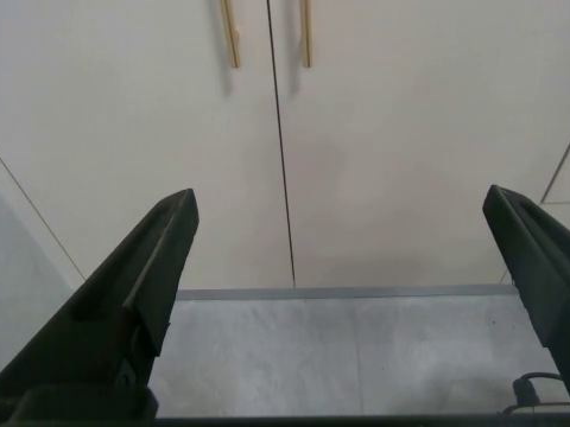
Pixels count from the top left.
By my estimate, the cabinet doors seen at x=280, y=131 are 0.523 meters from the camera.
Checking the point at x=209, y=256 against the point at x=271, y=78, the one with less depth is the point at x=271, y=78.
Measured in 3D, the distance from the cabinet doors seen at x=280, y=131 to the point at x=6, y=304 is 0.494 meters.
The z-distance from the camera to the point at x=229, y=53 is 0.421 meters.
Depth comparison of the point at x=418, y=265 and the point at x=23, y=152: the farther is the point at x=418, y=265.
